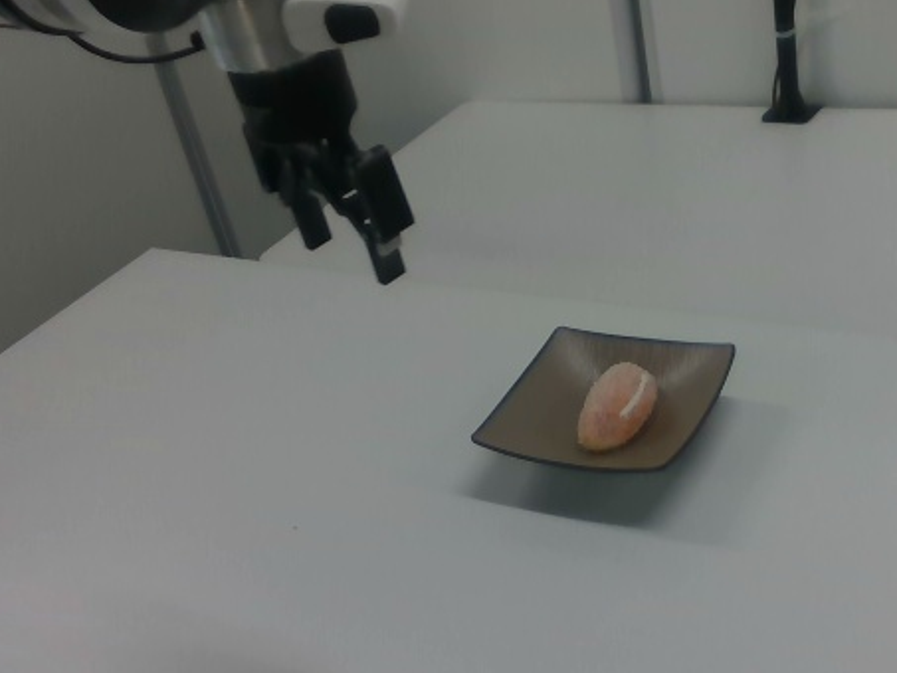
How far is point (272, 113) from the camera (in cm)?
76.9
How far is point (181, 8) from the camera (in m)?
0.656
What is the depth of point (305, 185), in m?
0.842
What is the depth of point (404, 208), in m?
0.802
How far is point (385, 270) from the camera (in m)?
0.838
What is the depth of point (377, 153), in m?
0.782
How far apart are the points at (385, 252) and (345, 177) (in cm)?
5.8
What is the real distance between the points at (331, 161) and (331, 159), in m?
0.002
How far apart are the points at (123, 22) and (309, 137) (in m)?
0.159
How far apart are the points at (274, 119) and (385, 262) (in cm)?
12.3
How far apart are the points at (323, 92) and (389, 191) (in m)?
0.075
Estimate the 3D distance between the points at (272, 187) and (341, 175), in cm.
10.5
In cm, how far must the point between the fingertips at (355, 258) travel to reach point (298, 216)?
5.3
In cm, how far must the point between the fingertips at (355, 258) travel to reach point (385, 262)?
5.6
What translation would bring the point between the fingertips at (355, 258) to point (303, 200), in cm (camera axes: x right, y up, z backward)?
-3.9, 4.3, -0.6
